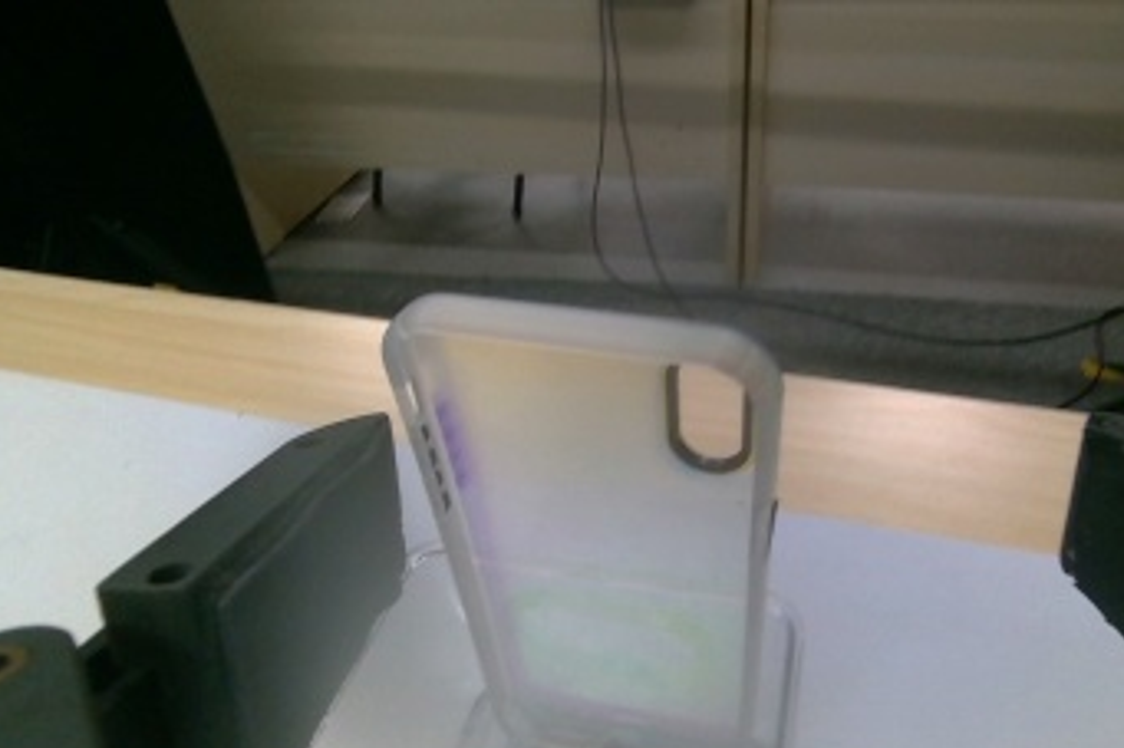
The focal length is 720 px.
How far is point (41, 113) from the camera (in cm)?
113.3
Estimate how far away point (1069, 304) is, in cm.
150.6
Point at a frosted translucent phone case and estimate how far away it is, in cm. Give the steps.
Position in the image: (604, 525)
Opposite edges: (444, 528), (766, 554)
Span in pixels = √((766 - 444)² + (554 - 528)²) = 323 px
Actual span ≈ 7.4 cm
Distance = focal length × actual span / span in pixels = 720 × 7.4 / 323 = 16.5 cm
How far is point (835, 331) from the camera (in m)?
1.48
